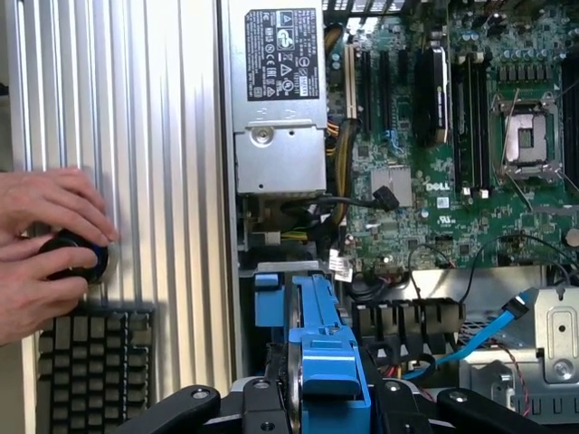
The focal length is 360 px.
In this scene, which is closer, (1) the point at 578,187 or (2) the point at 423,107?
(2) the point at 423,107

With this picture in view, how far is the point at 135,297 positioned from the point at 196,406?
0.370 metres

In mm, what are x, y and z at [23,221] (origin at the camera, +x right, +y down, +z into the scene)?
(-267, 0, 355)

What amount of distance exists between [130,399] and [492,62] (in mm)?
546

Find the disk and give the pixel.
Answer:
(326, 353)

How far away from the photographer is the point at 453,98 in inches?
15.47

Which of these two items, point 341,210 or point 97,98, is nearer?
point 341,210

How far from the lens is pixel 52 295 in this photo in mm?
338

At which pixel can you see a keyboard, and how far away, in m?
(91, 361), 0.382 m

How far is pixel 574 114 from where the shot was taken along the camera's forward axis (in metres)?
0.394

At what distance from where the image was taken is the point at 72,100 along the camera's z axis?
419mm

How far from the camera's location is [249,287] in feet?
0.892

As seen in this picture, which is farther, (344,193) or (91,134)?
(91,134)

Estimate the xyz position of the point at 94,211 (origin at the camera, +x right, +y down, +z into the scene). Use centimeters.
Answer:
(-21.2, -1.1, 38.6)

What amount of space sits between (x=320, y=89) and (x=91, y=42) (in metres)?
0.331

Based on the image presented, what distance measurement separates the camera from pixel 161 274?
16.53 inches

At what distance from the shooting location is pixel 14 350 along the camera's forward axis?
0.421 meters

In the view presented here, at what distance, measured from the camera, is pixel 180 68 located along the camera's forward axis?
0.420m

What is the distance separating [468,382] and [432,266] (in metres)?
0.126
